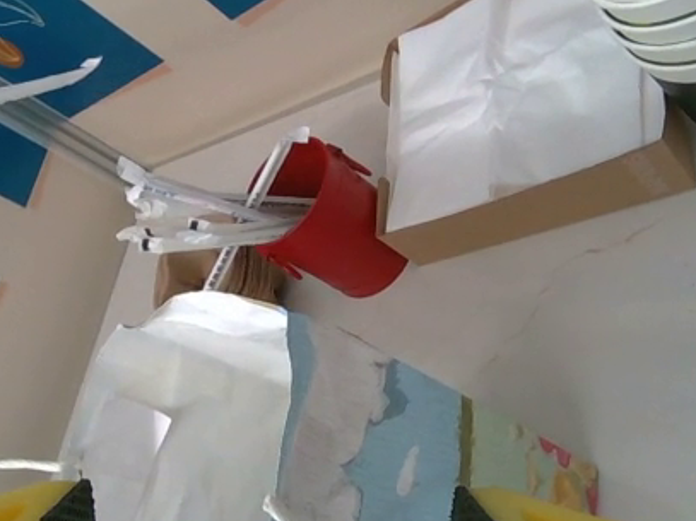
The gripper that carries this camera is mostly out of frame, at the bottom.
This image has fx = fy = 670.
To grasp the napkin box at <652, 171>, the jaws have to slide right.
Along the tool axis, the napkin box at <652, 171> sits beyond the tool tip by 32 centimeters.
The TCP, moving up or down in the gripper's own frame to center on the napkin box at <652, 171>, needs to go 5 centimeters down.
